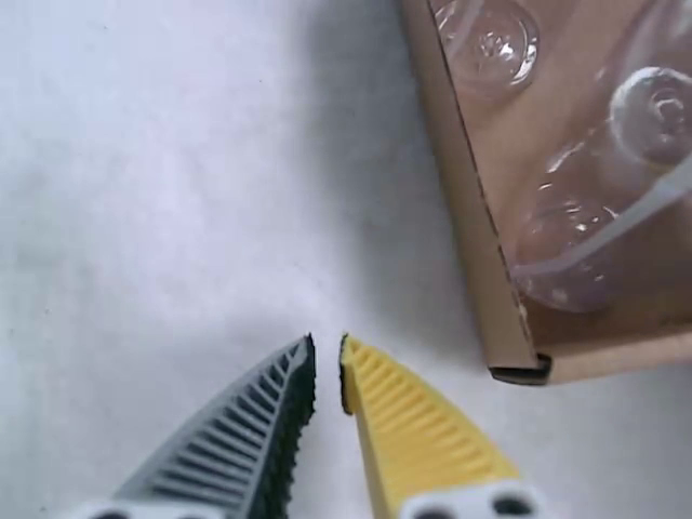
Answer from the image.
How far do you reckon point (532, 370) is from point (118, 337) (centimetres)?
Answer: around 12.9 centimetres
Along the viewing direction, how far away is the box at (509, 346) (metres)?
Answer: around 0.130 metres
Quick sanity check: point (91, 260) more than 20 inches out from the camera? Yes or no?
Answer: no
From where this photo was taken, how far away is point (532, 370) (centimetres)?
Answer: around 12.2 centimetres
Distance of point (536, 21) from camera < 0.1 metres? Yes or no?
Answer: no
